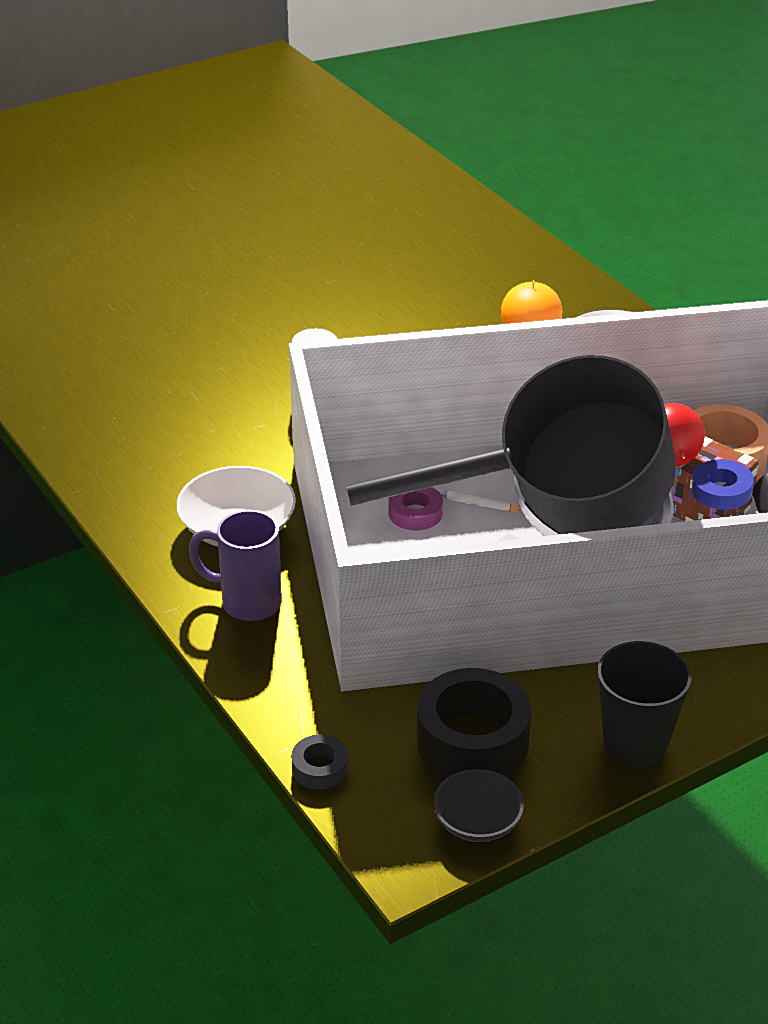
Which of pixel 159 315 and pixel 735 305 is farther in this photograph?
pixel 159 315

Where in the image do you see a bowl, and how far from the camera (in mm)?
(478, 805), 1714 mm

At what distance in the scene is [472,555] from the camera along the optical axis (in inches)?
69.07

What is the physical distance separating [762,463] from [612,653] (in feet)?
1.52

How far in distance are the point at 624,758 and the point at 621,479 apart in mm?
305

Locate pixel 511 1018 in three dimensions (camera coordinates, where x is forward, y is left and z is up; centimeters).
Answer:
(263.6, -18.9, -75.2)

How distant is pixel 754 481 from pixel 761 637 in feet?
0.75

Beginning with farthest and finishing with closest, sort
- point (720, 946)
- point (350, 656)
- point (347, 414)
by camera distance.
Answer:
1. point (720, 946)
2. point (347, 414)
3. point (350, 656)

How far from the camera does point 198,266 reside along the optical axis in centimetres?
250.4

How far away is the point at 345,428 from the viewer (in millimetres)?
2115

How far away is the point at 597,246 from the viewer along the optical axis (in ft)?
14.41

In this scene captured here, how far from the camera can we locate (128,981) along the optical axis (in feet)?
8.82

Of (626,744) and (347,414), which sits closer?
(626,744)

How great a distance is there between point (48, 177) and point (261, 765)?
1.27 meters

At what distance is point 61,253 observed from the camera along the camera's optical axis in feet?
8.31

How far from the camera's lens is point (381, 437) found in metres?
2.13

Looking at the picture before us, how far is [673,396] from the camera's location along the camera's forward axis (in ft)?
7.11

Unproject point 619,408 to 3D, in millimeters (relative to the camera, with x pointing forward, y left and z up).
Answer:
(1918, -254, 112)
